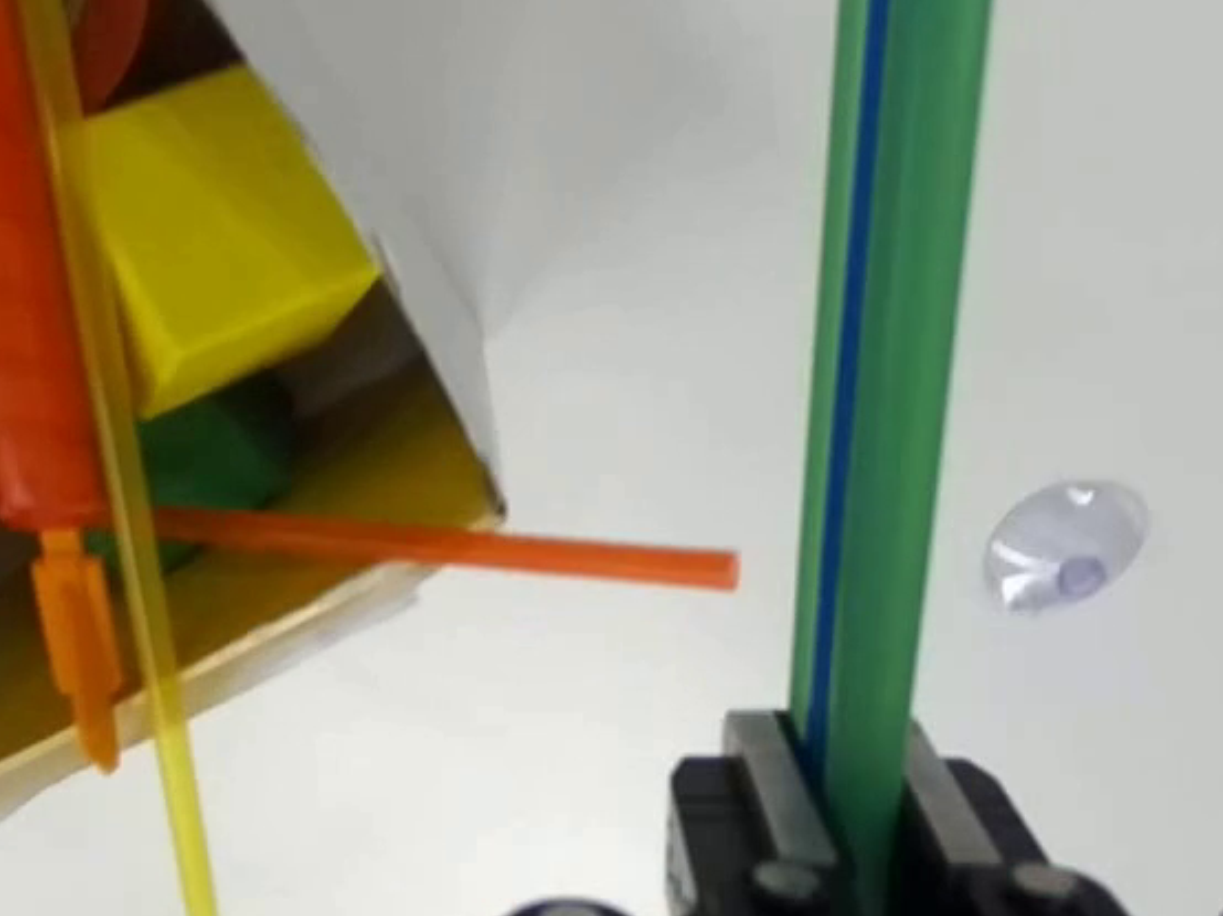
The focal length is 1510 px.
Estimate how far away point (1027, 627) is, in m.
0.462
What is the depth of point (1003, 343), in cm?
40.8
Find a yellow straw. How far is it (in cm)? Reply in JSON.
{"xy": [168, 742], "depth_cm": 33.2}
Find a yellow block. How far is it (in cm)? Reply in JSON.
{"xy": [219, 237], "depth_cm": 29.5}
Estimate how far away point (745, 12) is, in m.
0.355
